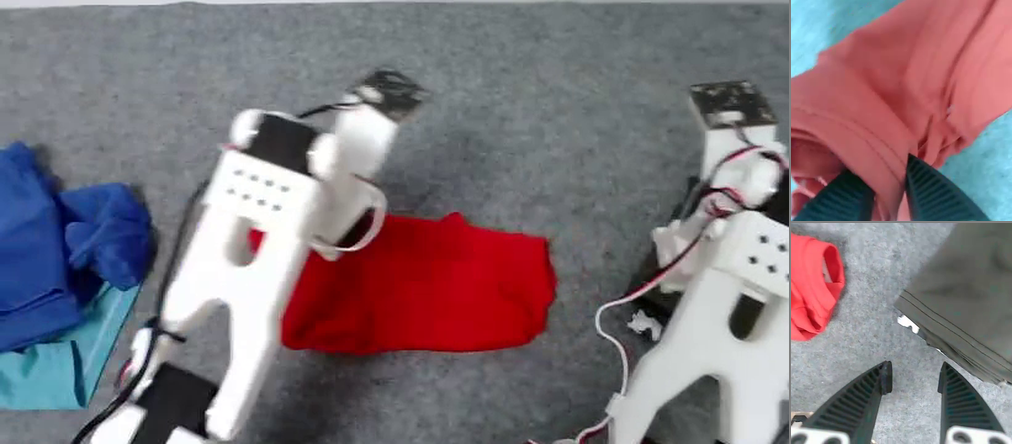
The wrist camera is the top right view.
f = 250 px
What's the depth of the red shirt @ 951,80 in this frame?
Around 163 mm.
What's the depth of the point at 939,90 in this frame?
Around 164 mm.
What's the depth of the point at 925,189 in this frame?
Around 100 mm.
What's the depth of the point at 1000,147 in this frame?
Around 193 mm.
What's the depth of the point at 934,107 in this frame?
Around 167 mm.
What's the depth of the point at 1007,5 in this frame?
Around 152 mm.
